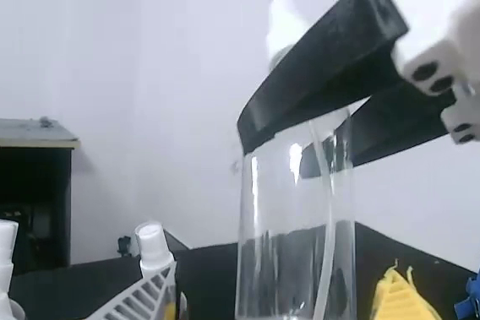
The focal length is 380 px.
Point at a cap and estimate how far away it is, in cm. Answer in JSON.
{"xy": [157, 257], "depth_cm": 21.3}
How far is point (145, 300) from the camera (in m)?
0.104
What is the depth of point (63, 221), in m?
1.521
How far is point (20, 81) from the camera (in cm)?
153.2
